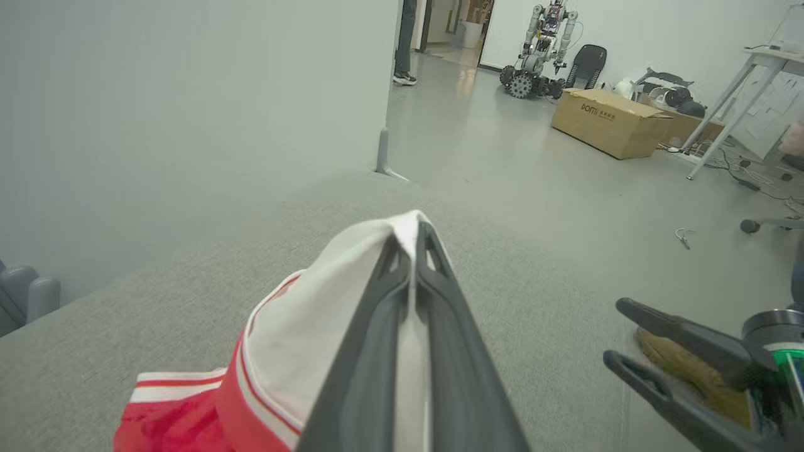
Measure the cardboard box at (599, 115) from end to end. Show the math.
True span ≈ 73.9 cm
Opposite edges: (562, 98), (657, 143)
Span in the image = √((657 - 562)² + (143 - 98)²) = 105 px
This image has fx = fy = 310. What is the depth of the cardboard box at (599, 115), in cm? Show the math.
Depth = focal length × true span / span in the image = 310 × 73.9 / 105 = 218.2 cm
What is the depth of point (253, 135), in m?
0.69
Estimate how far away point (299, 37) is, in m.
0.69
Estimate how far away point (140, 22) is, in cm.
44.4
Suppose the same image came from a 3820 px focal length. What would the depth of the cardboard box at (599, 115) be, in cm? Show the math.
Depth = focal length × true span / span in the image = 3820 × 73.9 / 105 = 2688.6 cm
